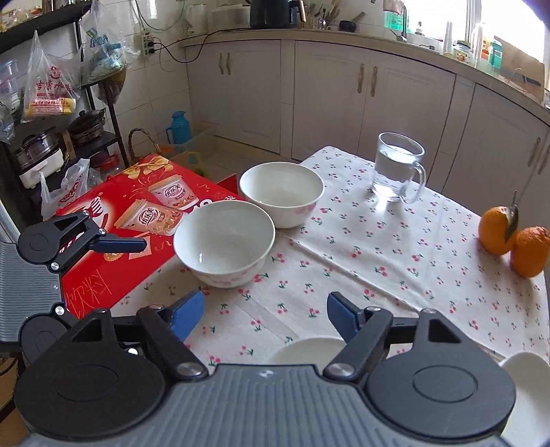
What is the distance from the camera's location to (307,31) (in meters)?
0.865

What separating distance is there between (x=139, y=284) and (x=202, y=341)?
0.111 meters

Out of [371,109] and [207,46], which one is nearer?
[371,109]

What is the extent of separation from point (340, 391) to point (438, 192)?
1238 millimetres

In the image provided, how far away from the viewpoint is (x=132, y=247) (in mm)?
226

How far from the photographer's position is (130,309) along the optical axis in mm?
255

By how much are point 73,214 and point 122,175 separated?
0.371 meters

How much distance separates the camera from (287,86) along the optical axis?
3.765 ft

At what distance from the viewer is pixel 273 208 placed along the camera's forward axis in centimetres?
29.9

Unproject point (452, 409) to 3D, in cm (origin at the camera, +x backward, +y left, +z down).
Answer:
(-3.3, -3.9, 3.6)

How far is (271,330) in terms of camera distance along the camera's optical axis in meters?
0.246

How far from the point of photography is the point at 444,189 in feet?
3.124

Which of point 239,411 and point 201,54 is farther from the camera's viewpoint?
point 201,54

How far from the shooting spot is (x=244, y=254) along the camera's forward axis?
1.031ft

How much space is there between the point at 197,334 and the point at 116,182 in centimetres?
42.8

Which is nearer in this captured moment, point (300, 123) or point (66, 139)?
point (66, 139)

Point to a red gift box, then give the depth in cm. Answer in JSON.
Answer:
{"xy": [120, 220], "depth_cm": 40.6}

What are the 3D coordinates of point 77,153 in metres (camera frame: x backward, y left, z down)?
(-0.954, 0.921, -0.407)
